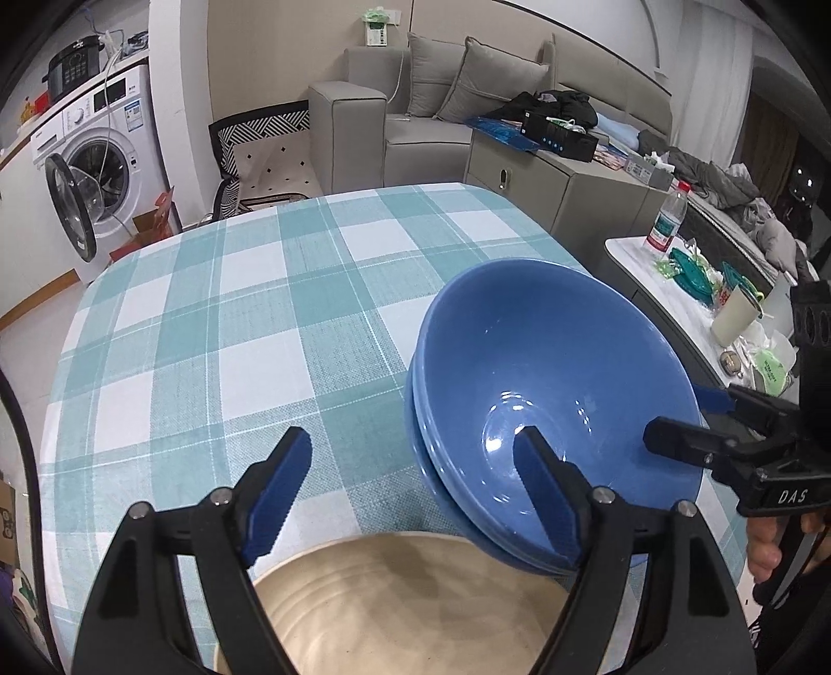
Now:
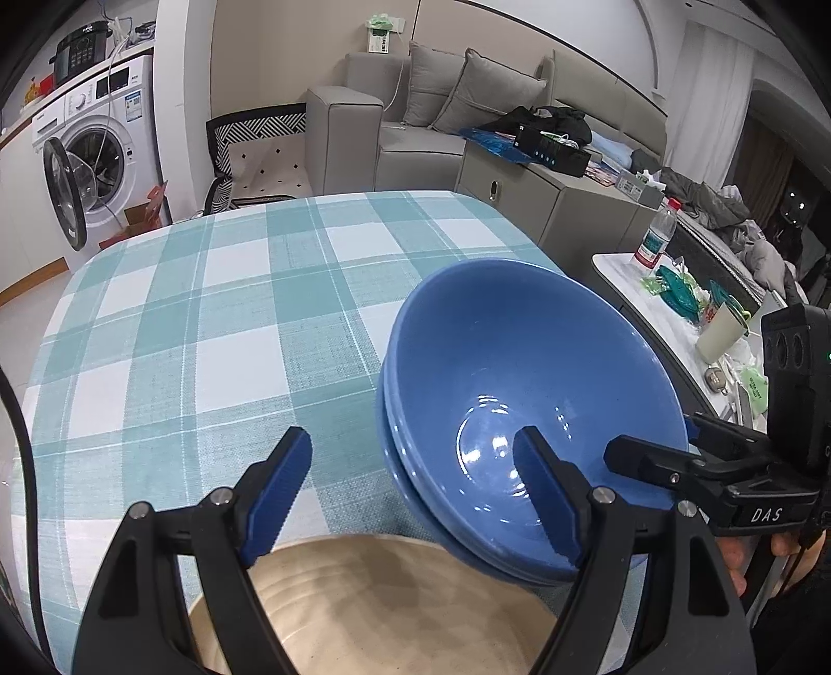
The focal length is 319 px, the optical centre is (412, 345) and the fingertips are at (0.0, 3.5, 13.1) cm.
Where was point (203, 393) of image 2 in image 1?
[228, 401]
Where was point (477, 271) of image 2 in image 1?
[495, 272]
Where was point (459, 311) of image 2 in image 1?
[483, 312]
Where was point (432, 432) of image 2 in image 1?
[458, 429]
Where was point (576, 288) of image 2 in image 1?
[593, 284]
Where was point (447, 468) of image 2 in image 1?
[473, 464]
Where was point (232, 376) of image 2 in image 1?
[256, 382]
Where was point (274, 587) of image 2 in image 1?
[307, 588]
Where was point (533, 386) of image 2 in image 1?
[553, 381]
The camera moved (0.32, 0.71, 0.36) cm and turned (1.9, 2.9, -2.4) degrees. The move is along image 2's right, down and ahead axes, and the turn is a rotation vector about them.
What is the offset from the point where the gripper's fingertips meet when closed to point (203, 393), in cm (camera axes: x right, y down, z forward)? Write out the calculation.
Same point in image 1: (228, 401)
Lens distortion: too large to triangulate
Estimated depth ≈ 19.4 cm
Right of the camera ≈ -15.2 cm
Down from the camera ≈ 3.5 cm
Offset = (right, down, depth) − fingertips = (-15.2, 3.5, 19.4) − (0.0, 3.5, 13.1) = (-15.2, 0.0, 6.3) cm
Between the fingers? no
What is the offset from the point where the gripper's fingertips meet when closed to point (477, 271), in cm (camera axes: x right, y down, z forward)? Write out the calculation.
Same point in image 1: (495, 272)
Lens distortion: small
Without the rotation = (495, 272) rotated by (-1.9, -2.9, 2.4) degrees = (480, 287)
Shift in y = 287 − 271 = 16 px
Pixels from centre = 287 − 345 = -58 px
Depth = (focal length × move down − pixels from centre × move ahead) / shift = (319 × 0.71 − (-58) × 0.36) / 16 = (226.49 − (-20.88)) / 16 = 247.37 / 16 = 15.5 cm
Right of the camera = (x − centre x) × depth / focal length = (477 − 412) × 15.5 / 319 = 3.2 cm
Down from the camera = (y − centre y) × depth / focal length = (271 − 345) × 15.5 / 319 = -3.6 cm
Offset = (right, down, depth) − fingertips = (3.2, -3.6, 15.5) − (0.0, 3.5, 13.1) = (3.2, -7.1, 2.4) cm
Between the fingers? no
